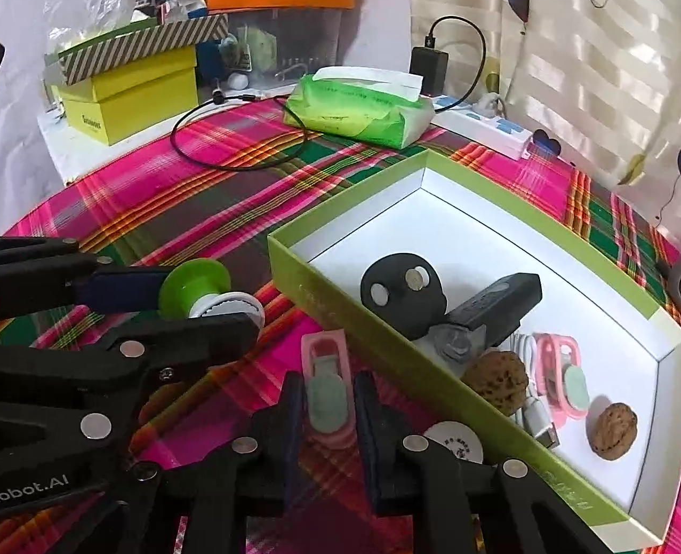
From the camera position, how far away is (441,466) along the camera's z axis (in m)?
0.066

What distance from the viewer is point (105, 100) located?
267mm

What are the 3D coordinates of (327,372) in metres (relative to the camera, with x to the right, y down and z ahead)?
(-0.005, 0.036, 0.120)

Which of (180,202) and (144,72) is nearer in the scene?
(180,202)

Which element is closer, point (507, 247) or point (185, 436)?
point (185, 436)

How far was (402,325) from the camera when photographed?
0.475 feet

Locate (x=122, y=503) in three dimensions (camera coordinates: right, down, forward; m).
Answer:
(-0.046, 0.048, 0.046)

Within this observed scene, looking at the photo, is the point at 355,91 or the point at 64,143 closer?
the point at 355,91

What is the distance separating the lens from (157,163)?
265mm

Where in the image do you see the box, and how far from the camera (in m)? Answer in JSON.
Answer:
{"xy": [327, 304], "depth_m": 0.139}

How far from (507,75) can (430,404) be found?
458mm

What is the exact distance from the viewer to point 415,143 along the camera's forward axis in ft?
1.041

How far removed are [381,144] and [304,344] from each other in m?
0.225

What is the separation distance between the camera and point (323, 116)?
0.297 m

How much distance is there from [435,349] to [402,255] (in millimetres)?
47

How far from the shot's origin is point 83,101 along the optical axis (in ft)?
0.934

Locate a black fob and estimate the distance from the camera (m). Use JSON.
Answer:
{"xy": [493, 301], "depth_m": 0.141}

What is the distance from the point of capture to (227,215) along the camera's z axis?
212mm

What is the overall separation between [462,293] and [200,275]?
0.136 metres
